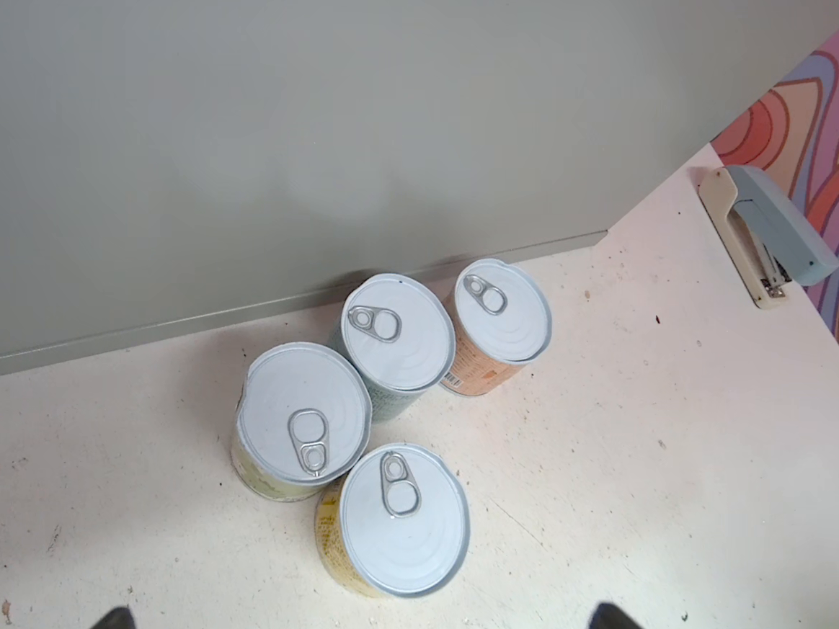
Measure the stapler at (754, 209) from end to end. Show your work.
Actual size ≈ 13.7 cm
Endpoints: (730, 166), (797, 283)
Apparent size = sqrt((797 - 730)^2 + (283 - 166)^2) = 135 px
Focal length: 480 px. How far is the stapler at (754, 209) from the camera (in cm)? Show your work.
Distance = focal length * actual size / apparent size = 480 * 13.7 / 135 = 48.7 cm
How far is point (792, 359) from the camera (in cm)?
50.3
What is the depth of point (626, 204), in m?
0.412
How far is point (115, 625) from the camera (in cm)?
8.7
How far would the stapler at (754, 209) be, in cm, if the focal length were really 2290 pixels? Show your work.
Distance = focal length * actual size / apparent size = 2290 * 13.7 / 135 = 232.4 cm
